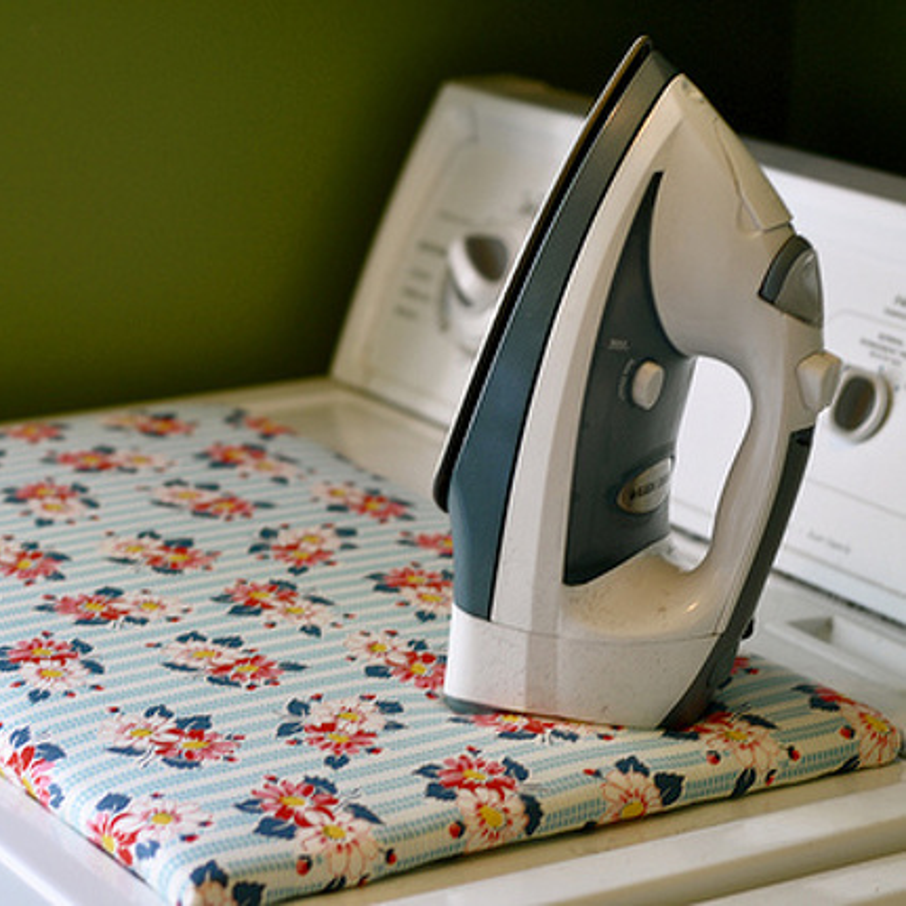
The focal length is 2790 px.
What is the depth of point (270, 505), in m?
1.475
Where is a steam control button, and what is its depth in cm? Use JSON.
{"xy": [795, 282], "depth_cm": 114.1}
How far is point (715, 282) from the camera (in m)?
1.143
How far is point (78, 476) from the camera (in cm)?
150.9
